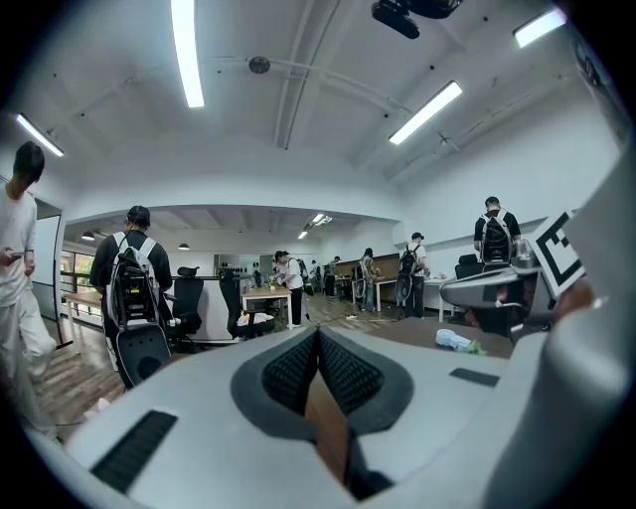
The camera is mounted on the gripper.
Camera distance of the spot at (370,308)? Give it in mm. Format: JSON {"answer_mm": 3584}
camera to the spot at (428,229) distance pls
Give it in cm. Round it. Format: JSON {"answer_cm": 273}
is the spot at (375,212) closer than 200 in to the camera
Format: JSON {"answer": true}
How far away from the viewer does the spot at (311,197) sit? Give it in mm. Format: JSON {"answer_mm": 2571}
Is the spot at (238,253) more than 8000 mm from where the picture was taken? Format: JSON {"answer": false}
